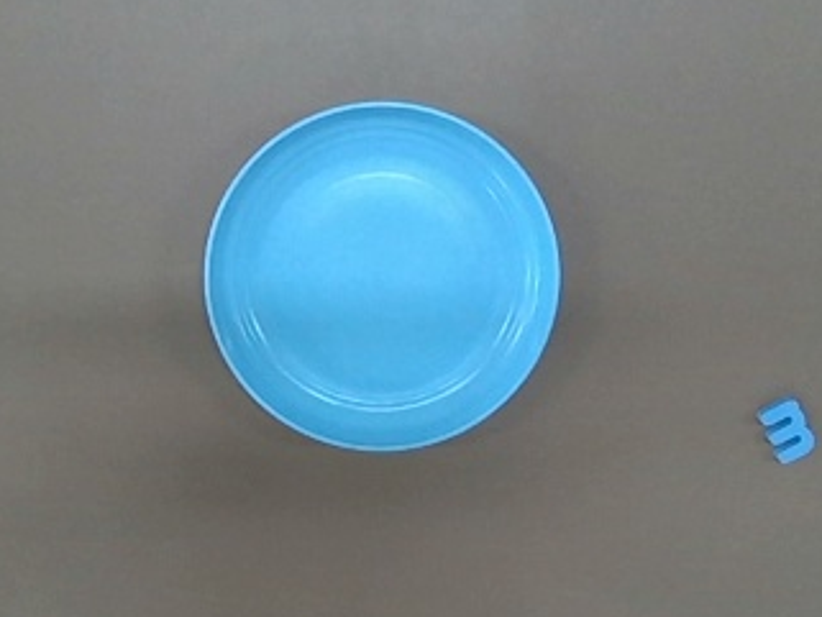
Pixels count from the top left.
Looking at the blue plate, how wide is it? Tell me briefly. Probably around 197 mm.
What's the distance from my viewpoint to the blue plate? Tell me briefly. I'd say 567 mm.
